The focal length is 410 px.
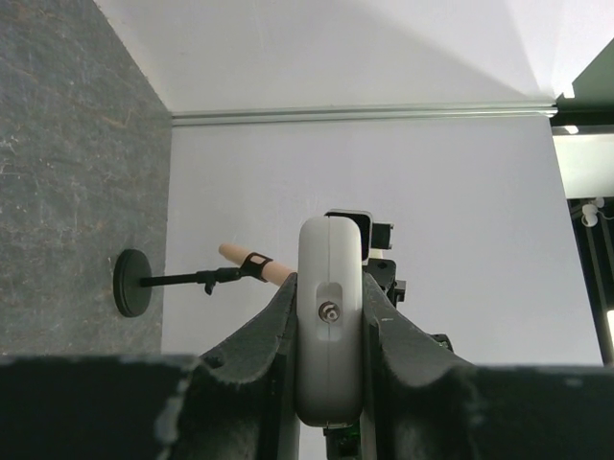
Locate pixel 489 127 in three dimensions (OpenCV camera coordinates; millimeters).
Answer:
(456, -255, 997)

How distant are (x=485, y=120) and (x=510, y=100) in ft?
0.239

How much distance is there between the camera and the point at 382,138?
1001 millimetres

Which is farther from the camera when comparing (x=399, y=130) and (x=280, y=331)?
(x=399, y=130)

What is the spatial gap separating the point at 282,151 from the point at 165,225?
1.038ft

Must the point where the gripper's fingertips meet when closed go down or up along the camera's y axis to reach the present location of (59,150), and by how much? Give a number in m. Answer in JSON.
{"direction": "up", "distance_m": 0.120}

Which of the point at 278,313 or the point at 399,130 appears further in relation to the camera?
the point at 399,130

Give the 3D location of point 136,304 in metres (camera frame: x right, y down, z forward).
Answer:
(-0.286, 0.126, 0.717)

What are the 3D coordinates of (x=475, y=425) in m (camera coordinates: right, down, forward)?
(0.015, 0.017, 0.035)

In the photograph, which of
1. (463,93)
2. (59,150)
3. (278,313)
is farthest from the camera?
(463,93)

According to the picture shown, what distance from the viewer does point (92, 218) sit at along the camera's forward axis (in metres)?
0.617

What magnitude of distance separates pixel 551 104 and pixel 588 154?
0.832 metres

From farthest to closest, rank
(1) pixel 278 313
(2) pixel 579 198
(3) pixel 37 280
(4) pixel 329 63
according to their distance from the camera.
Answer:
1. (2) pixel 579 198
2. (4) pixel 329 63
3. (3) pixel 37 280
4. (1) pixel 278 313

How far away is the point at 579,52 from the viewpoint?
80.9 cm

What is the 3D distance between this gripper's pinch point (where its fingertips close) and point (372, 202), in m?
0.827

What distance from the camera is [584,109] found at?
4.772 ft

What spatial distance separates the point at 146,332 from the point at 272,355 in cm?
77.9

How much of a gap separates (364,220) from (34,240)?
1.266ft

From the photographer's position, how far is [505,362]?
851 mm

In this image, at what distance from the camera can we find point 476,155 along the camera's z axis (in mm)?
979

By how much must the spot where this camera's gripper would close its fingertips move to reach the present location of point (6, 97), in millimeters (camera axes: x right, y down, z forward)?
(-327, -161, 310)

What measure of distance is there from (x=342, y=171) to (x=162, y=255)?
1.449ft

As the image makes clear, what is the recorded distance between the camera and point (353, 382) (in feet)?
0.327

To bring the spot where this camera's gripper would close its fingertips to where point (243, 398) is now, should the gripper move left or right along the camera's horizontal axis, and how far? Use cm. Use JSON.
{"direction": "left", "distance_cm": 1.7}

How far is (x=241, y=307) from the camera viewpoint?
0.901 metres

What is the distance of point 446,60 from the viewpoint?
33.11 inches

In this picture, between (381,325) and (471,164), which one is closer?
(381,325)
